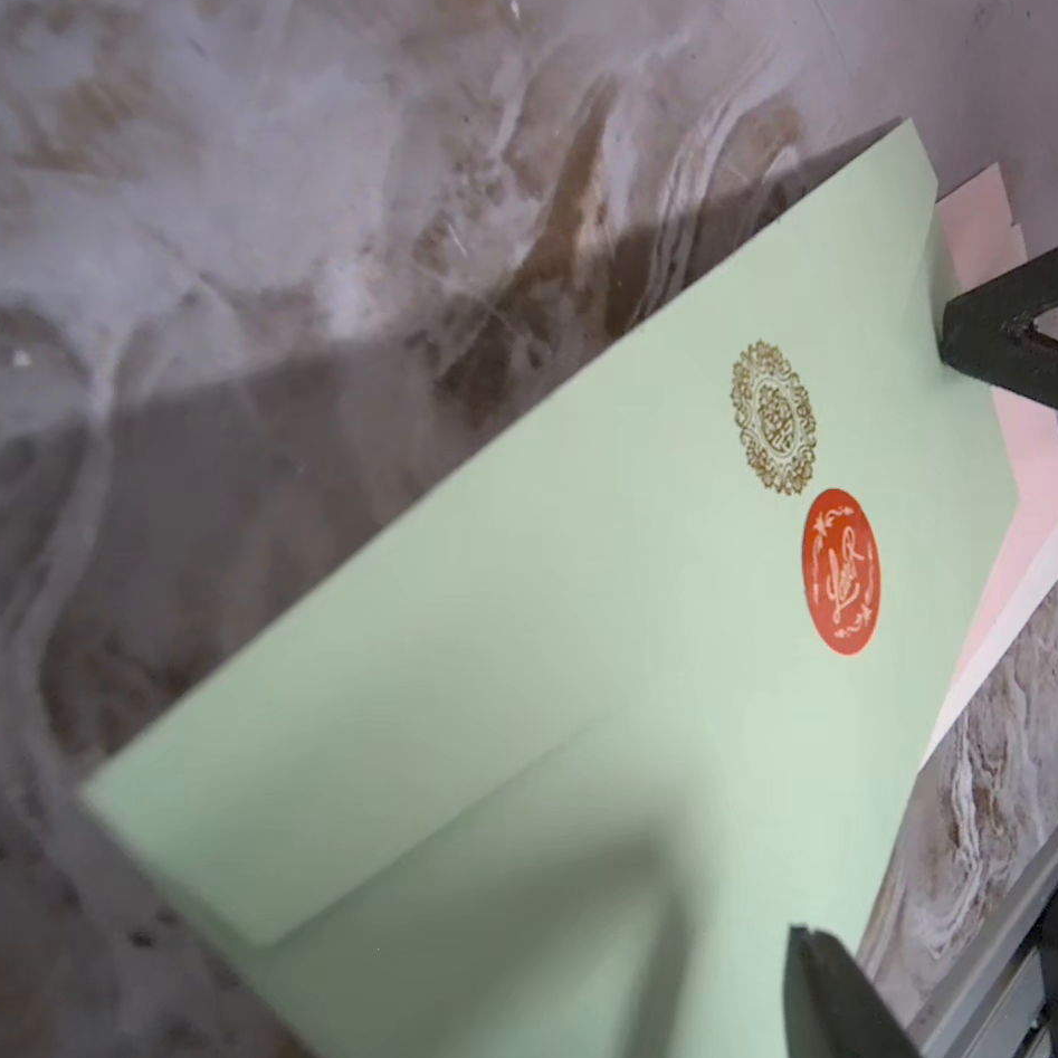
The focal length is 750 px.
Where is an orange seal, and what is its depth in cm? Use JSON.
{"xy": [839, 554], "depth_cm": 15.6}
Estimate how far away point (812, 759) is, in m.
0.144
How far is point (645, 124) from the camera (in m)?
0.141
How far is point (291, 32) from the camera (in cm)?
10.1
